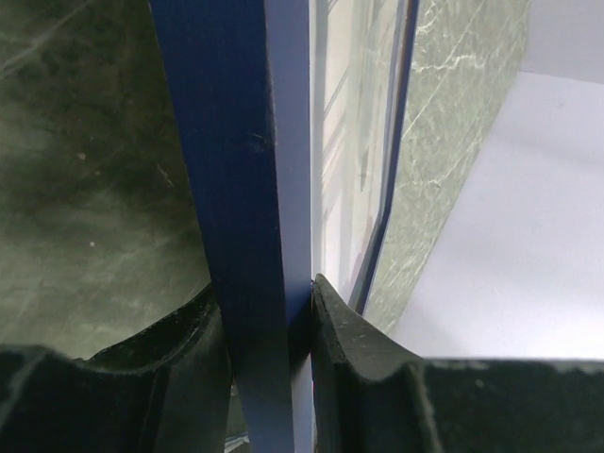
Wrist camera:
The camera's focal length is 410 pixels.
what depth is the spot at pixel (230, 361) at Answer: Close to 11.4 centimetres.
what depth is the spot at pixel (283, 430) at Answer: Close to 13.6 centimetres.
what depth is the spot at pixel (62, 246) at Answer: Close to 18.2 centimetres.
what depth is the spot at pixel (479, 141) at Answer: Close to 81.3 centimetres.
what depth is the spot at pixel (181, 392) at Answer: Close to 6.4 centimetres.
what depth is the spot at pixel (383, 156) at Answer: Close to 41.1 centimetres.
